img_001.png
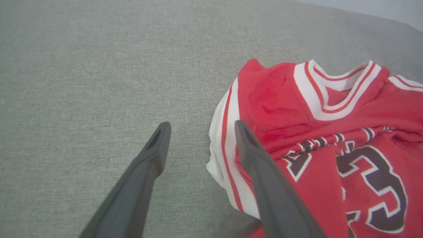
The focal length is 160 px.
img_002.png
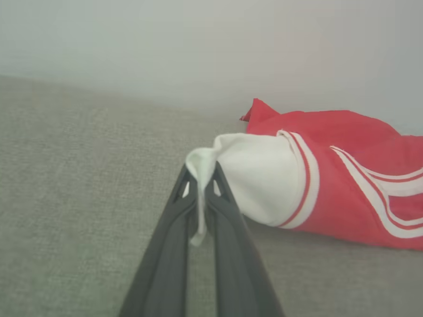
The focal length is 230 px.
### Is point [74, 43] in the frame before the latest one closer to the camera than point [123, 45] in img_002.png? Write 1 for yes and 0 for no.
1

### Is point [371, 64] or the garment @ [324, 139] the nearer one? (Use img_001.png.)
the garment @ [324, 139]

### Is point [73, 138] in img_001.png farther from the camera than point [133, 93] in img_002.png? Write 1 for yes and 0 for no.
0

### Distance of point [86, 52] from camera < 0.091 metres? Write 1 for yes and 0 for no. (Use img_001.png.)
0

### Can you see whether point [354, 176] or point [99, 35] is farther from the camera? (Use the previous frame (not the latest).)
point [99, 35]

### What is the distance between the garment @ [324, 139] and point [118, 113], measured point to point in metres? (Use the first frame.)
about 0.20 metres

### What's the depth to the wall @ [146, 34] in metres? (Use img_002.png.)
about 0.39 metres

